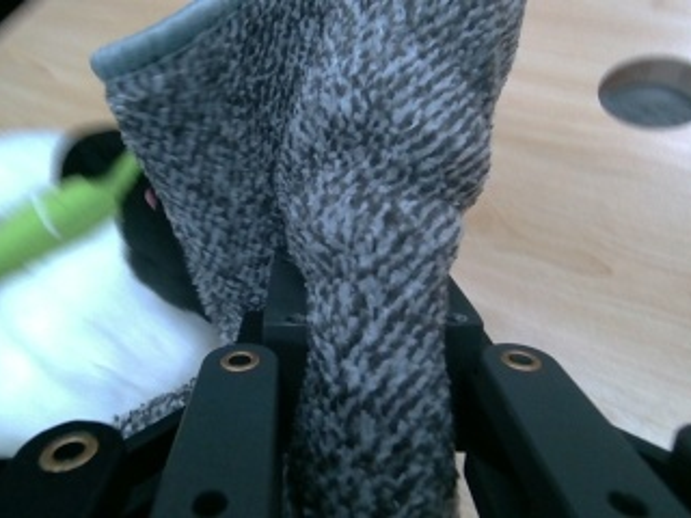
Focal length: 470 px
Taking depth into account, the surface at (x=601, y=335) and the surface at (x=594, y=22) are 18.8 cm apart.
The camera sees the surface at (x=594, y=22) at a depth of 27.6 cm.
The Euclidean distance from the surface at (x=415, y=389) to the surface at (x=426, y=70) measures 4.9 cm.
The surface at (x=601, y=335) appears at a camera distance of 19.5 cm.
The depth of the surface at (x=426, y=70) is 7.4 cm.
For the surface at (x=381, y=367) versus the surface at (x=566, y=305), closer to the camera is the surface at (x=381, y=367).
